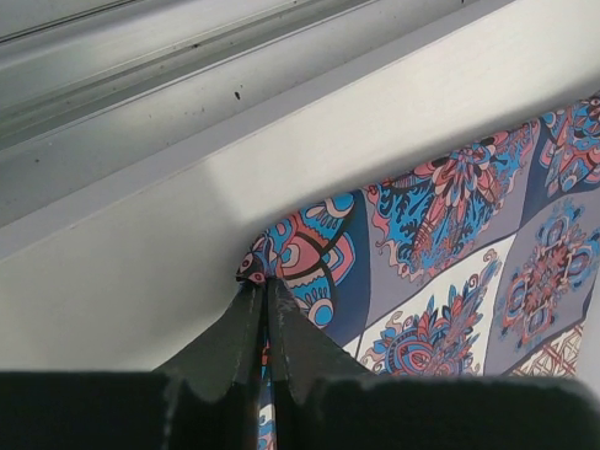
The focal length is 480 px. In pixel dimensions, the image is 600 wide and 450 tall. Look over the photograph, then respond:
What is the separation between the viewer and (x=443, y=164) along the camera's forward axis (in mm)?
188

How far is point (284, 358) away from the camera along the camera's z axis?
82 millimetres

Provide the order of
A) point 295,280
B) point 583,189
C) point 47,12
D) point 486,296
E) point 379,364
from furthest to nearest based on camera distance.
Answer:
1. point 583,189
2. point 486,296
3. point 379,364
4. point 295,280
5. point 47,12

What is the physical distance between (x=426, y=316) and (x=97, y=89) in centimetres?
16.9

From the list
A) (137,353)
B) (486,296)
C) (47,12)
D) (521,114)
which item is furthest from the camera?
(486,296)

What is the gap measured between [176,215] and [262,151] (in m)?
0.031

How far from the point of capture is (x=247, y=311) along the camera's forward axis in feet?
0.350

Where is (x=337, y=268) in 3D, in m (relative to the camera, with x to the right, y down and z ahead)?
(0.012, 0.015, 0.164)

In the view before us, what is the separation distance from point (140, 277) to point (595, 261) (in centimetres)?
33.0

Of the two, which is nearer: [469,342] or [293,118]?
[293,118]

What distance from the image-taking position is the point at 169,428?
0.105 ft

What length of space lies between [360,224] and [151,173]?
0.245 feet

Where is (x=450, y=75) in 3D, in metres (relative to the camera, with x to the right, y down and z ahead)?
(0.056, -0.056, 0.183)

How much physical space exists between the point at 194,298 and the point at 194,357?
2.26 inches

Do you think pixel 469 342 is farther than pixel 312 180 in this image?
Yes

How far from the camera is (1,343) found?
10.6 centimetres

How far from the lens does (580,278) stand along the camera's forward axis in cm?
33.8

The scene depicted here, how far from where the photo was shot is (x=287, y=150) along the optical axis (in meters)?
0.142

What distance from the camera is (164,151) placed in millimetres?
124

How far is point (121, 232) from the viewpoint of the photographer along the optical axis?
0.116 metres

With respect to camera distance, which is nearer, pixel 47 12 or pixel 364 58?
pixel 47 12

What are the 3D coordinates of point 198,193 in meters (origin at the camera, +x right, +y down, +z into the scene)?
(-0.027, -0.008, 0.127)

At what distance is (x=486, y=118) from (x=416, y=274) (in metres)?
0.073
